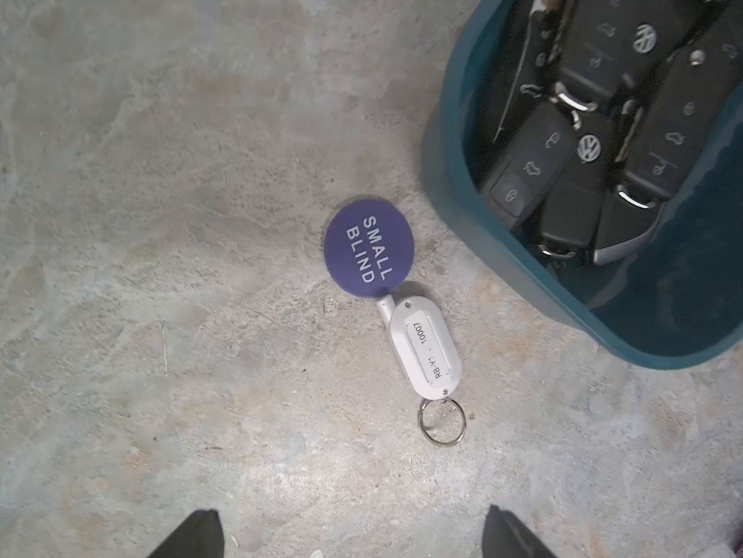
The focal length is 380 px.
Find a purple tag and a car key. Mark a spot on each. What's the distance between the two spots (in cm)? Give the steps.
Purple tag: at (366, 239), depth ≈ 18.9 cm
Car key: at (714, 63), depth ≈ 17.5 cm
Gap in the image plane ≈ 17.8 cm
Depth gap = 18.9 − 17.5 = 1.4 cm
Distance = √(gap in the image plane² + depth gap²) = √(17.8² + 1.4²) = 17.9 cm
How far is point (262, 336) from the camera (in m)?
0.191
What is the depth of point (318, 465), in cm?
20.3
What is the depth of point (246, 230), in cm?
18.5
